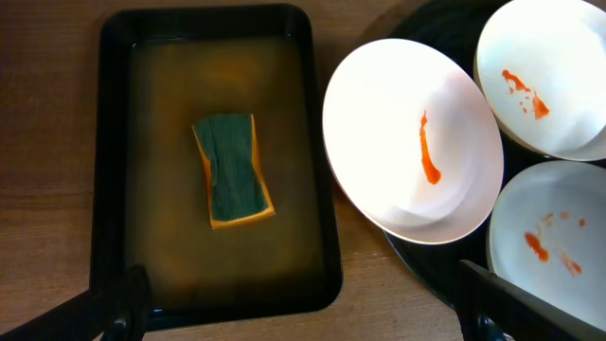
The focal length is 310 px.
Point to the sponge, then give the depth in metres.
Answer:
(232, 169), 0.262 metres

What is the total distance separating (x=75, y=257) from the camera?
26.5 cm

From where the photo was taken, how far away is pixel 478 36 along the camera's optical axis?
344 mm

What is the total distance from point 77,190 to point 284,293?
210 millimetres

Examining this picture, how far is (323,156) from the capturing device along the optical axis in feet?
0.95

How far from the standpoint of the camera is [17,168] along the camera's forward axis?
280 mm

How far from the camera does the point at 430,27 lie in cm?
33.8

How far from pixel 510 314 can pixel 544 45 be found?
0.40 m

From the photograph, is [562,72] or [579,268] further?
[562,72]

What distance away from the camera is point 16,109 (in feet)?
0.96

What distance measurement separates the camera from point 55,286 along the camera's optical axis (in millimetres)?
258

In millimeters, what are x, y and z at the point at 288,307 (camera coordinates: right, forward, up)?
(-14, 265, -117)

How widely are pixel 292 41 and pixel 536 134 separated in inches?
10.83

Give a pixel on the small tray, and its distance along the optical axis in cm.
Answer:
(110, 142), 26.6 cm

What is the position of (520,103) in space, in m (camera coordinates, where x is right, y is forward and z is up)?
(0.232, 0.326, 0.073)

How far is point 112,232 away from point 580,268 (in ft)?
1.40

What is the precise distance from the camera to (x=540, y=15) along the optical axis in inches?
13.46

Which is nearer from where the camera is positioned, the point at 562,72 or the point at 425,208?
the point at 425,208

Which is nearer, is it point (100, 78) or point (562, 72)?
point (100, 78)
